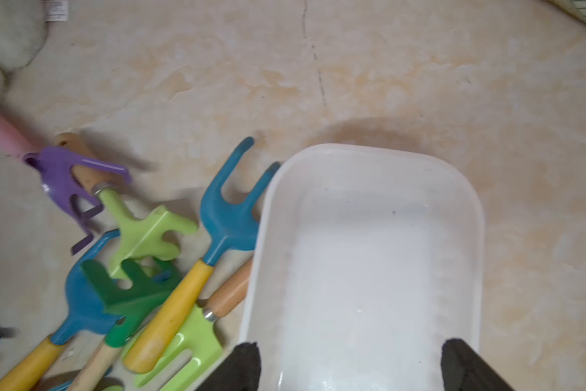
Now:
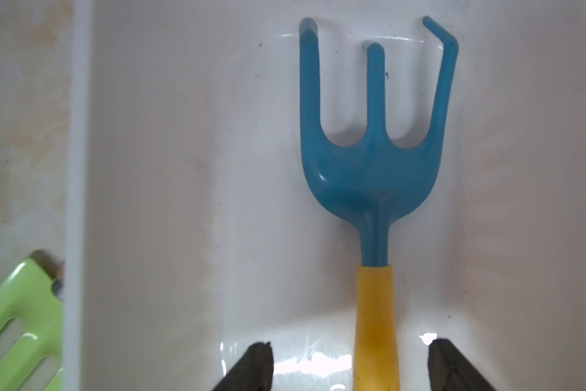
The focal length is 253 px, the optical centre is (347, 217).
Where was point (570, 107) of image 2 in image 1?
[472, 263]
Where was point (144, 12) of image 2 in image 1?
[284, 195]
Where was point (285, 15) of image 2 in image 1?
[342, 180]
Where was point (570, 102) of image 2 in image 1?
[472, 260]
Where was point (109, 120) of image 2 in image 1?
[267, 244]
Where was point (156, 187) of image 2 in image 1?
[274, 270]
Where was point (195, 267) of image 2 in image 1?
[280, 310]
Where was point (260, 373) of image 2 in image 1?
on the gripper
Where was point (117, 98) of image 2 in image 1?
[270, 234]
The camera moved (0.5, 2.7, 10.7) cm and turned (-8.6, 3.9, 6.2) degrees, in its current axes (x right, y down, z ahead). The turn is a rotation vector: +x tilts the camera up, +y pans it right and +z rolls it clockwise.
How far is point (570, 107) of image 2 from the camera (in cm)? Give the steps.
Same point in image 1: (472, 263)
Lens distortion: small, but non-square pixels can throw off triangulation
Depth by eye ≈ 8.4 cm
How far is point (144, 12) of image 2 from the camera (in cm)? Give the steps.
Same point in image 1: (284, 195)
Lens distortion: small, but non-square pixels can throw off triangulation
Depth by eye ≈ 9.0 cm
